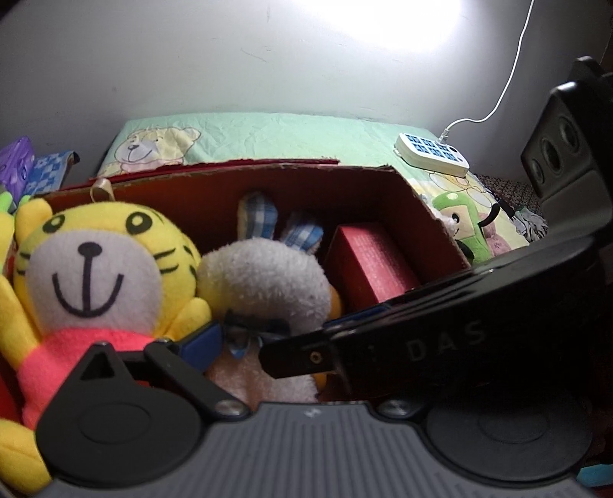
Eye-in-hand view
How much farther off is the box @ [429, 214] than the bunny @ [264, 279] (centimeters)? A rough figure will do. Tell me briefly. Roughly 5 cm.
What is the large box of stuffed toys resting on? A bed or similar covered surface
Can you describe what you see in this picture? Your black gripper is in front of a dark red box holding stuffed toys, including a yellow and pink one and a grey one with checked ears, with a light green patterned cover and a pale wall behind.
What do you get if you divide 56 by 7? Dividing 56 by 7 gives 8.
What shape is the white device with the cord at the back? It is a flat rectangle with rounded edges.
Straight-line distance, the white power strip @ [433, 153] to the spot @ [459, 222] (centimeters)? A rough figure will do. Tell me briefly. They're about 27 cm apart.
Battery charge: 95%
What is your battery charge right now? 95%
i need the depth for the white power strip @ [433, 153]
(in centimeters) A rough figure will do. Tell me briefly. It's 54 cm away.
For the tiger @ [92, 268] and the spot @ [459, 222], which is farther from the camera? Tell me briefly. The more distant is the spot @ [459, 222].
